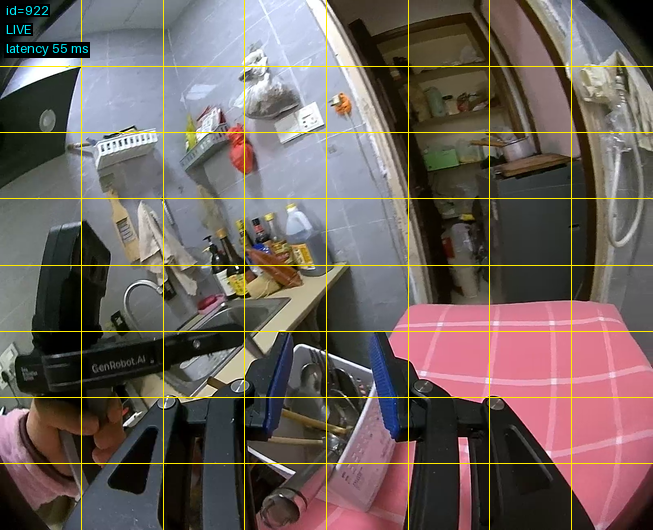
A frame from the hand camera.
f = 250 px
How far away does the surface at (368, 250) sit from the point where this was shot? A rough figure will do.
~33 in.
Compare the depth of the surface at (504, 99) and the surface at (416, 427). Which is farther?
The surface at (504, 99).
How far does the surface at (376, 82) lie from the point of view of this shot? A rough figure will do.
~26 in.
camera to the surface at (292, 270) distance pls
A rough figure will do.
~32 in.
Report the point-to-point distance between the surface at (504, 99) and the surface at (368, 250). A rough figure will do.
~65 in.
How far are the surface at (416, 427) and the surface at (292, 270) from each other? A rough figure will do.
~31 in.
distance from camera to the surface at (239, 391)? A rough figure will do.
~3 in.
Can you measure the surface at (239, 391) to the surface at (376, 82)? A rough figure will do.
~37 in.
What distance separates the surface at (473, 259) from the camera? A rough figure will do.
~59 in.
